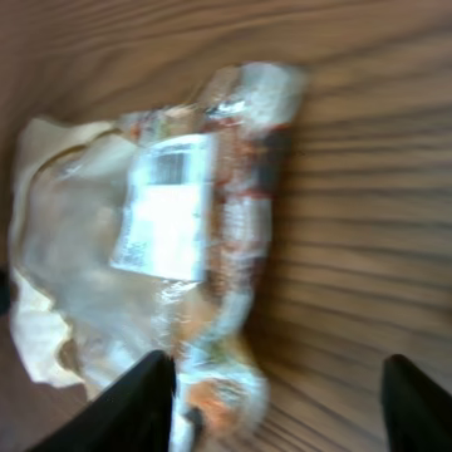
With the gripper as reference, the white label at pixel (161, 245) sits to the left.
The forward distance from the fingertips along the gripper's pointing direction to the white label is 5.3 centimeters.
